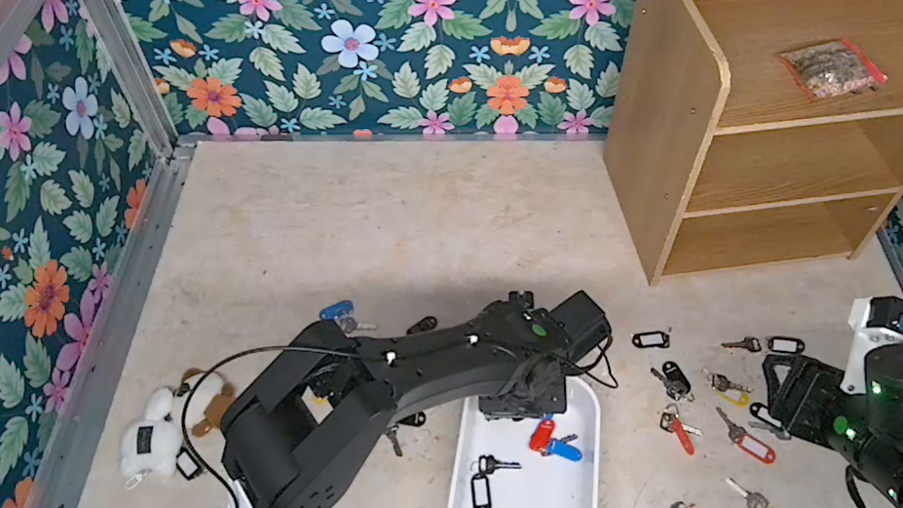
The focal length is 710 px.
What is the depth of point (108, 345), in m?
1.017
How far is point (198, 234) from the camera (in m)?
1.114
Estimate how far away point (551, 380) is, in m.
0.705
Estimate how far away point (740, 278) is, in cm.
105.0
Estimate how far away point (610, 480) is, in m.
0.869
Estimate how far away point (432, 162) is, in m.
1.195
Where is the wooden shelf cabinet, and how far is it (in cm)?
(713, 150), 82.3 cm
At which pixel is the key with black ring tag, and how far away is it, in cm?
(676, 385), 93.8 cm
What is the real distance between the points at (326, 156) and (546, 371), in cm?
66.7
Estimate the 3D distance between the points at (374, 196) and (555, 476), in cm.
51.6
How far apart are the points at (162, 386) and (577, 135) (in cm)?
76.9
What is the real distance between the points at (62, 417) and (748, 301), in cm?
97.1
